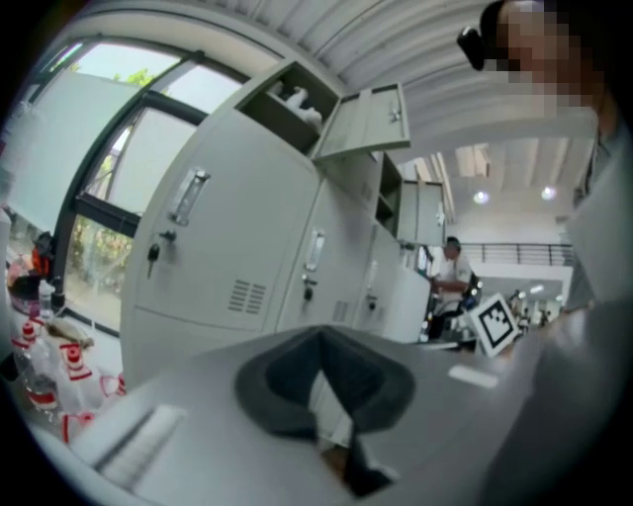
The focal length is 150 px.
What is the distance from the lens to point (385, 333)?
2.235ft

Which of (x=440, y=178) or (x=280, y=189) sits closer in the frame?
(x=280, y=189)

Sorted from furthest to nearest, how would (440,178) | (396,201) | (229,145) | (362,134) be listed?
1. (440,178)
2. (396,201)
3. (362,134)
4. (229,145)

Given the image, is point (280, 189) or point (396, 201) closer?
point (280, 189)

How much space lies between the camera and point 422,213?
0.713m

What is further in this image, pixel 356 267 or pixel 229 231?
pixel 356 267

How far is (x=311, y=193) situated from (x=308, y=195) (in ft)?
0.041

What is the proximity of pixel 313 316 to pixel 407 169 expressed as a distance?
9.608ft

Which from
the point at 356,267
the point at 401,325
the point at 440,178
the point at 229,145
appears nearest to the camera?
the point at 229,145

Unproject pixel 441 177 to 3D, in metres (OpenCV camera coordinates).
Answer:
(3.927, -2.456, 3.595)

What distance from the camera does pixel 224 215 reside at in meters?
0.257

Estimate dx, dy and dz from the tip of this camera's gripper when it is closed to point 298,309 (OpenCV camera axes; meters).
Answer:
(-0.056, 0.084, 0.244)

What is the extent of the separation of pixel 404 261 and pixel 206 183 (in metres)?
0.906

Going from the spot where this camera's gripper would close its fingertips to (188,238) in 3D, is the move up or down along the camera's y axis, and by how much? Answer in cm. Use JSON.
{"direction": "up", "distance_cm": 8.2}

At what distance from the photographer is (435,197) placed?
70.5 cm

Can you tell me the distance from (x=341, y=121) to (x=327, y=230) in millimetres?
395

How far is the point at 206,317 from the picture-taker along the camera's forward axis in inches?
9.26

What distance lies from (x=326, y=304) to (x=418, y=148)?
184.6cm

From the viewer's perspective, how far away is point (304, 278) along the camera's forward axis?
36.1 centimetres

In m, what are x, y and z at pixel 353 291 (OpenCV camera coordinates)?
(0.124, 0.126, 0.498)

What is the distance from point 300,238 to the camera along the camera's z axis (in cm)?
36.7

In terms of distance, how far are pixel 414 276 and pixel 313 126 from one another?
0.901 meters

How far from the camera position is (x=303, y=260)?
0.366 m

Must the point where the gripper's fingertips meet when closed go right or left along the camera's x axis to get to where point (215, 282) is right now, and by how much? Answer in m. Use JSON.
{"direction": "left", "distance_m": 0.203}

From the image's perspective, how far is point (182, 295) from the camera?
0.211 m

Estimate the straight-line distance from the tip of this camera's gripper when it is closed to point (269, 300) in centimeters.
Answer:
24.5

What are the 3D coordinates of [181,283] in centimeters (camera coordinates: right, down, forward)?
(-24.5, 5.2, 21.0)
